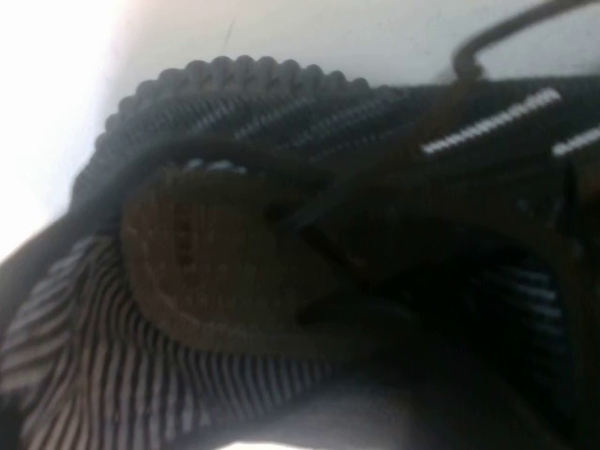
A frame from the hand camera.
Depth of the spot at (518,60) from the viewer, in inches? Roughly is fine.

Relative to the camera, the spot at (518,60) sits at a depth of 6 in.

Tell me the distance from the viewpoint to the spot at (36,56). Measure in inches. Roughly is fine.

In this image, the depth of the spot at (36,56) is roughly 7 in.

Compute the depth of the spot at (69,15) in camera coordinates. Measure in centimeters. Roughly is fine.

Seen from the camera, the spot at (69,15) lies at a depth of 17 cm.

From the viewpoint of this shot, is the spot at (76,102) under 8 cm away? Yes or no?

No

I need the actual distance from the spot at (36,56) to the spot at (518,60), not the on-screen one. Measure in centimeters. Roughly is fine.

The actual distance between the spot at (36,56) and the spot at (518,60) is close to 14 cm.

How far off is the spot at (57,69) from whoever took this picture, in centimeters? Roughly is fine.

The spot at (57,69) has a depth from the camera of 17 cm.

